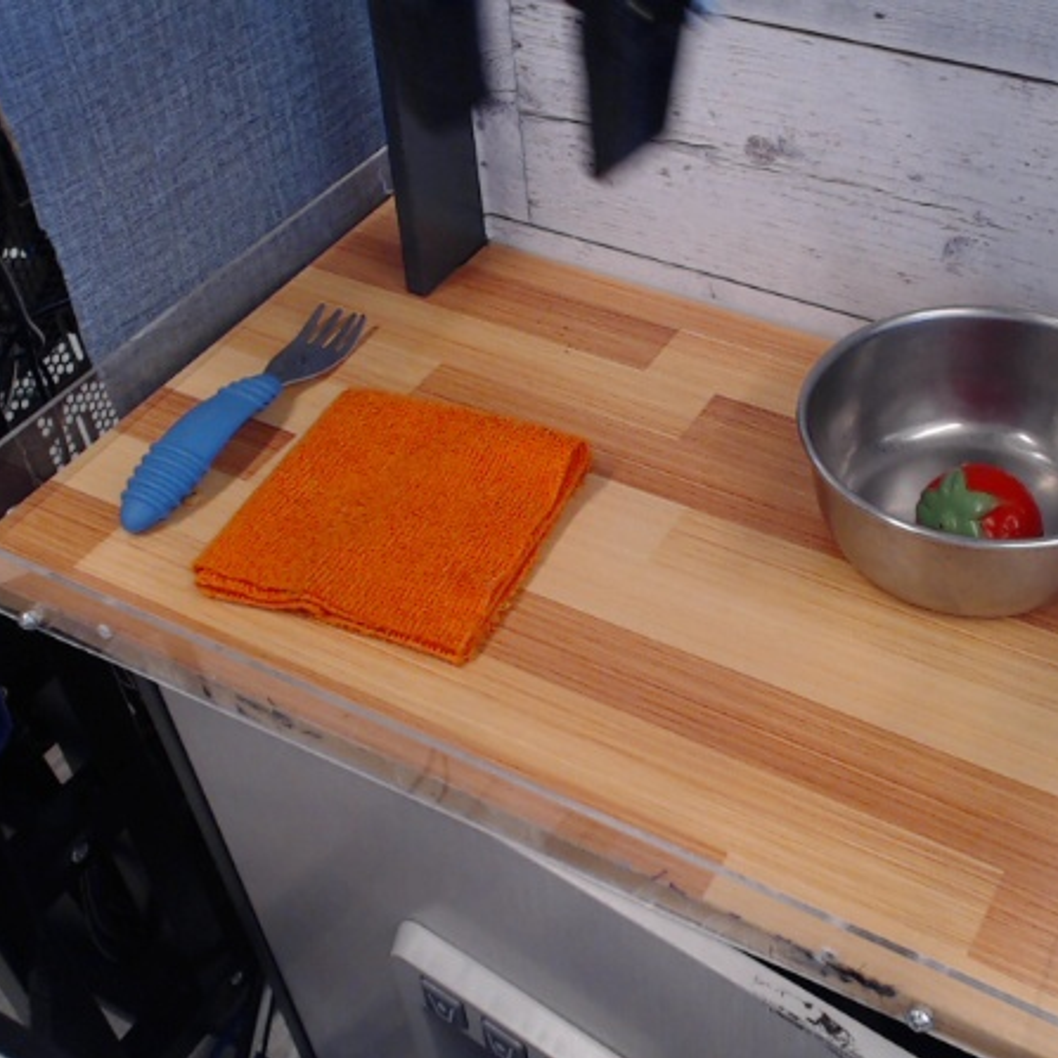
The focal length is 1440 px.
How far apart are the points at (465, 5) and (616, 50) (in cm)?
6.7
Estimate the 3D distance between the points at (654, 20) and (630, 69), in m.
0.012
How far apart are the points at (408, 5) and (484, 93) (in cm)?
3.7
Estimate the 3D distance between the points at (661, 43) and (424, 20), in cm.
6.6
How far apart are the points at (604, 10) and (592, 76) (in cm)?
1.6
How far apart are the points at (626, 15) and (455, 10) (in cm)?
6.9
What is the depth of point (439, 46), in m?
0.359
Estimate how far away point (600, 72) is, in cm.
32.1
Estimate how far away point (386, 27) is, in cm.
35.2
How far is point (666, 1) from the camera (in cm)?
31.2
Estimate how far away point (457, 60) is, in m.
0.366
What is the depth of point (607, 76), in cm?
32.1
